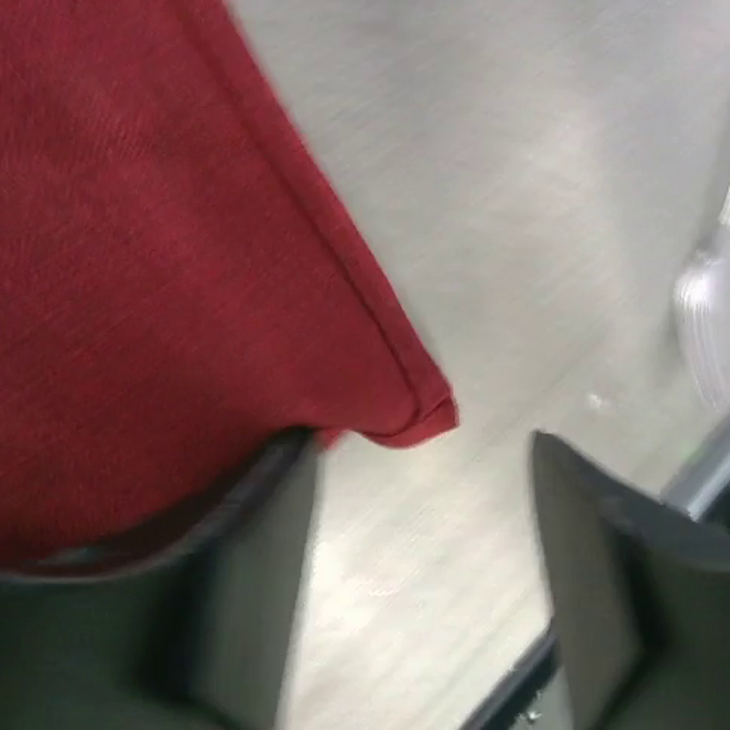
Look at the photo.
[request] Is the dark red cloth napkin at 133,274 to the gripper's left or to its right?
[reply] left
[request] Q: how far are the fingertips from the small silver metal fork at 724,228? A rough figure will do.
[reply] 18 cm
